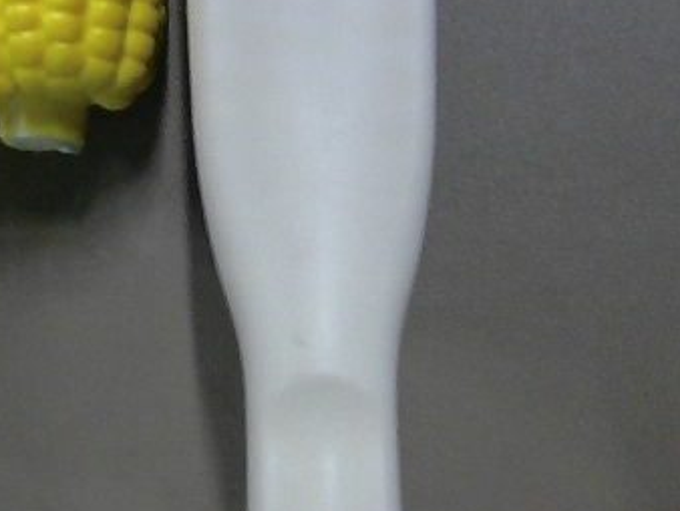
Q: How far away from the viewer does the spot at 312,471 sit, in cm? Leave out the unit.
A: 12.7
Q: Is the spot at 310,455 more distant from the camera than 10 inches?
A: no
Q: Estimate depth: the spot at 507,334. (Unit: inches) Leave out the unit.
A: 8.1
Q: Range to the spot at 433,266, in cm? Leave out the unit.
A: 20.6
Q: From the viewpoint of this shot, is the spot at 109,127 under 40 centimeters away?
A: yes
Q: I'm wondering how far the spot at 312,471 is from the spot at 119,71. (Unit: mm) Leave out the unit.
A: 87
